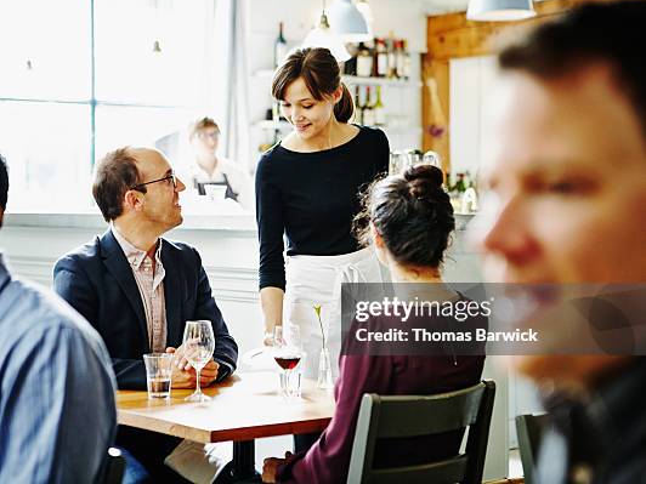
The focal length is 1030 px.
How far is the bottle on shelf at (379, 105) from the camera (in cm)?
873.4
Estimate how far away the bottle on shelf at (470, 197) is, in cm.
459.4
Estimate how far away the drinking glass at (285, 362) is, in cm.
248.0
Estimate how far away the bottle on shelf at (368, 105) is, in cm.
869.5
